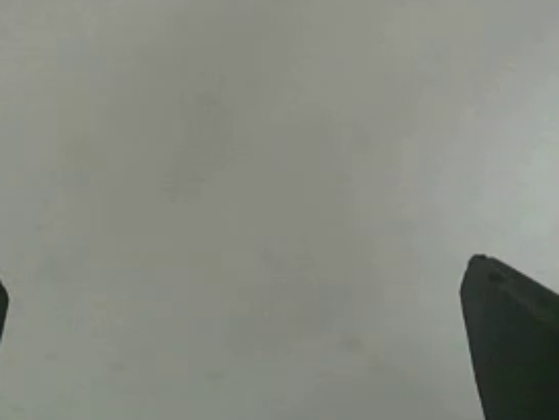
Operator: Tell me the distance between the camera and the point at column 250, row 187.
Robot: Depth: 336 millimeters.
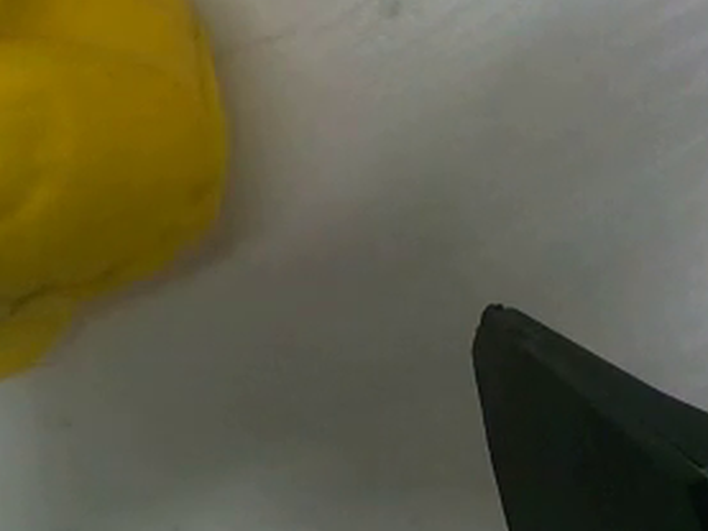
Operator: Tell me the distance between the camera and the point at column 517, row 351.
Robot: Depth: 132 millimeters.
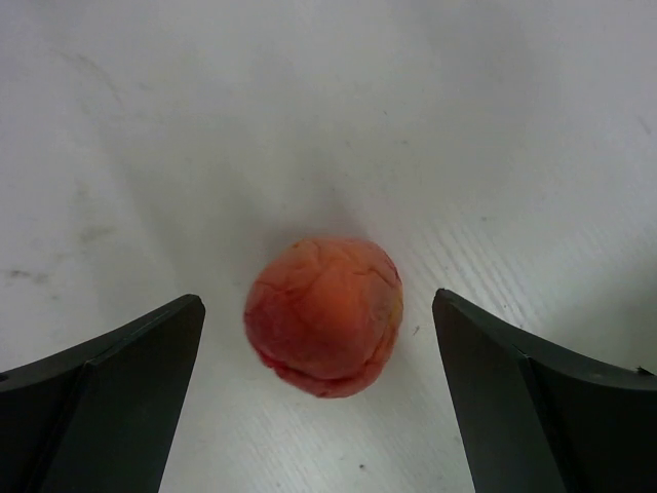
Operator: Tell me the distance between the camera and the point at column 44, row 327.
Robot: Depth: 211 millimeters.
